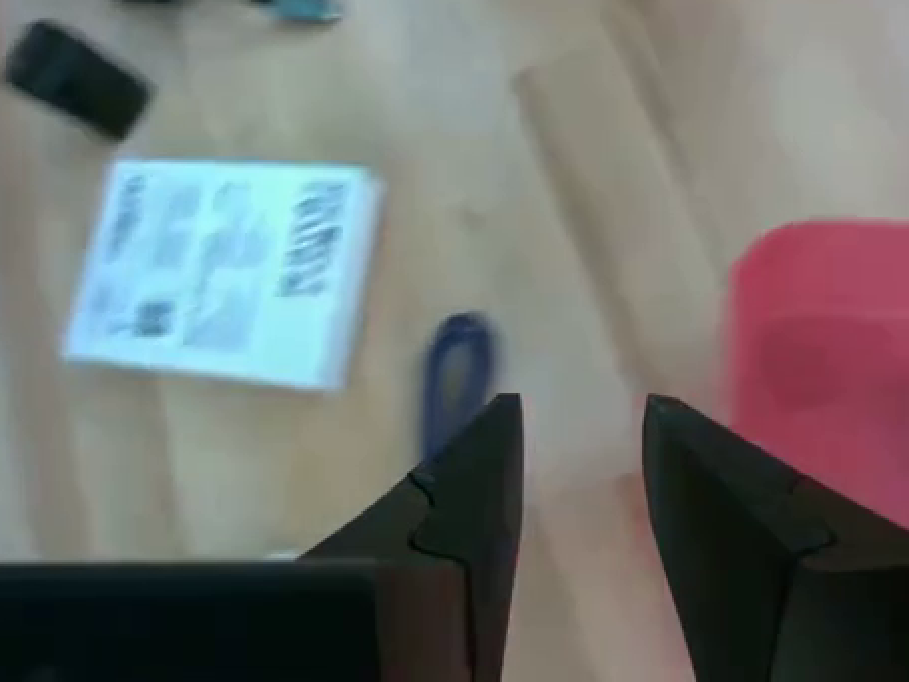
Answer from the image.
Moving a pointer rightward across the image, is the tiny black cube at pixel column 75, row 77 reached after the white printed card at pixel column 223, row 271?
No.
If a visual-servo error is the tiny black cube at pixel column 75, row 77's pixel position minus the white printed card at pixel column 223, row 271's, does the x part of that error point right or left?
Left.
